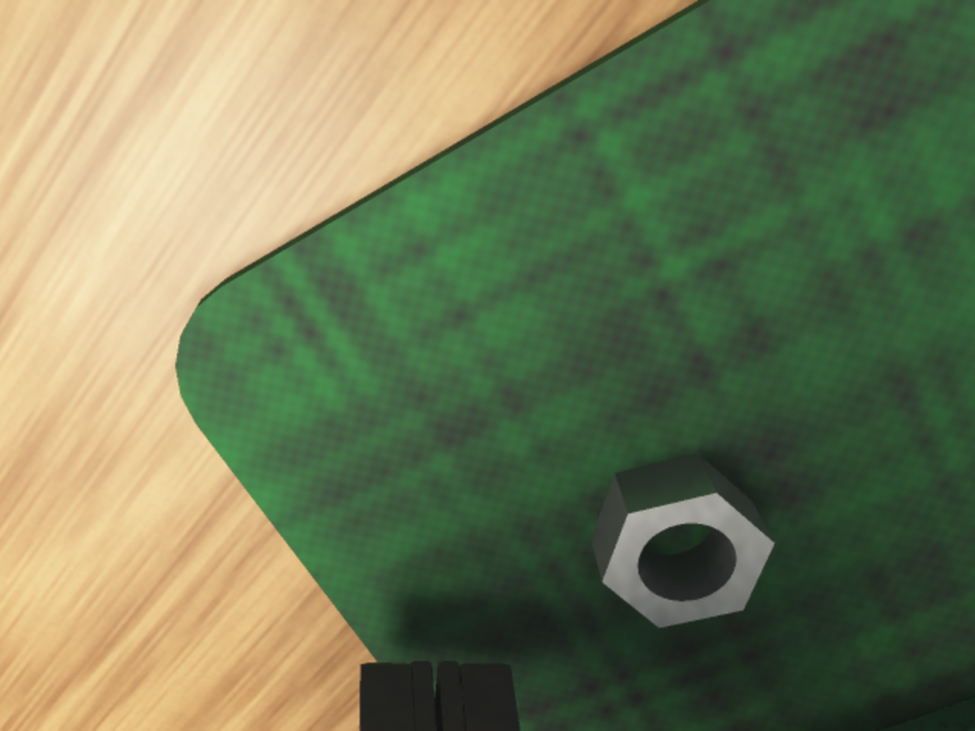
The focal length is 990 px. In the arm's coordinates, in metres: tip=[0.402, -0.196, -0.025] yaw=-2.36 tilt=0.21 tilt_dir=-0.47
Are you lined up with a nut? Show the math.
Nut: at (695, 570)
Spot straight below the gripper: (431, 636)
Error right in the image ~ 0.030 m
Error up in the image ~ 0.015 m
Image right, in the arm's axes = (cos(yaw), sin(yaw)) = (cos(-2.36), sin(-2.36)) = (-0.710, -0.704)
Image up, in the arm's axes = (-sin(yaw), cos(yaw)) = (0.704, -0.710)
Move = error right * image right + error up * image up = 0.030 * (-0.710, -0.704) + 0.015 * (0.704, -0.710) = (-0.011, -0.032) m
Target = tip + move = (0.402, -0.196) + (-0.011, -0.032) = (0.391, -0.228) m
Length of the move = sqrt((-0.011)**2 + (-0.032)**2) = 0.034 m
Lined up (within 0.02 m)? 0.034 >= 0.02, so no
